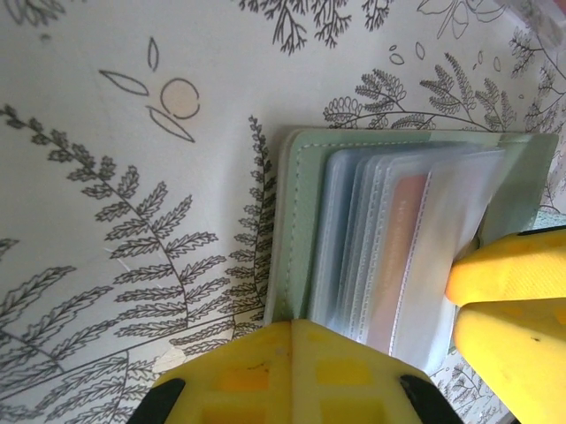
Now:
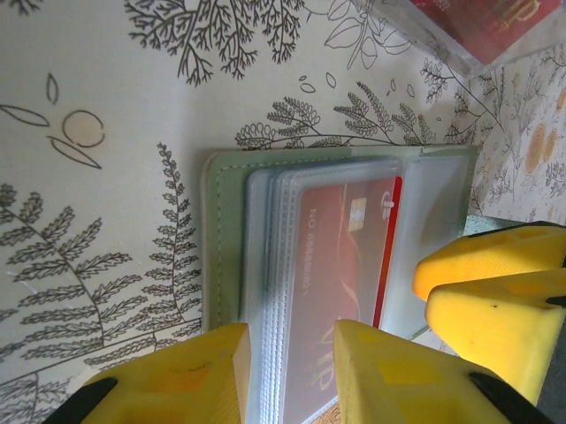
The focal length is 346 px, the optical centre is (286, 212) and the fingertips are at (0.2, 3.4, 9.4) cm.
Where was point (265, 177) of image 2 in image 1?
[347, 158]
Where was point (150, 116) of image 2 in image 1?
[244, 86]
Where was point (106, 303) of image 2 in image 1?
[192, 284]
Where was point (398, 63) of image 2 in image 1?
[488, 32]
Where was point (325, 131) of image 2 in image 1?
[409, 107]
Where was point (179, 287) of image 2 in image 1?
[259, 270]
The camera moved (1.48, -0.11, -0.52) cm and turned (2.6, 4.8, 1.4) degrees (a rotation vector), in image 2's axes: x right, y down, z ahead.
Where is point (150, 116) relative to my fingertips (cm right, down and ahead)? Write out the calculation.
Match in image 1: (244, 86)
Lens distortion: small
With the camera's turn undone = (244, 86) rotated by (-2.6, -4.8, -1.4) degrees = (212, 103)
Disparity in x = 212 − 150 = 62 px
Pixels from centre = 212 − 286 = -74 px
Depth = (focal length × move right − pixels from centre × move ahead) / disparity = (346 × 1.48 − (-74) × (-0.52)) / 62 = (512.08 − 38.48) / 62 = 473.6 / 62 = 7.6 cm
Right of the camera = (x − centre x) × depth / focal length = (150 − 286) × 7.6 / 346 = -3.0 cm
Down from the camera = (y − centre y) × depth / focal length = (116 − 212) × 7.6 / 346 = -2.1 cm
Offset = (right, down, depth) − fingertips = (-3.0, -2.1, 7.6) − (0.2, 3.4, 9.4) = (-3.2, -5.5, -1.8) cm
Is that point where the fingertips would close? no
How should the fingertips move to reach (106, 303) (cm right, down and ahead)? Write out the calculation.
Match in image 1: (192, 284)
Lens distortion: small
With the camera's turn undone = (192, 284) rotated by (-2.6, -4.8, -1.4) degrees = (161, 305)
Disparity in x = 161 − 106 = 55 px
Pixels from centre = 161 − 286 = -125 px
Depth = (focal length × move right − pixels from centre × move ahead) / disparity = (346 × 1.48 − (-125) × (-0.52)) / 55 = (512.08 − 65) / 55 = 447.08 / 55 = 8.1 cm
Right of the camera = (x − centre x) × depth / focal length = (106 − 286) × 8.1 / 346 = -4.2 cm
Down from the camera = (y − centre y) × depth / focal length = (303 − 212) × 8.1 / 346 = 2.1 cm
Offset = (right, down, depth) − fingertips = (-4.2, 2.1, 8.1) − (0.2, 3.4, 9.4) = (-4.4, -1.3, -1.3) cm
Is that point where the fingertips would close? maybe
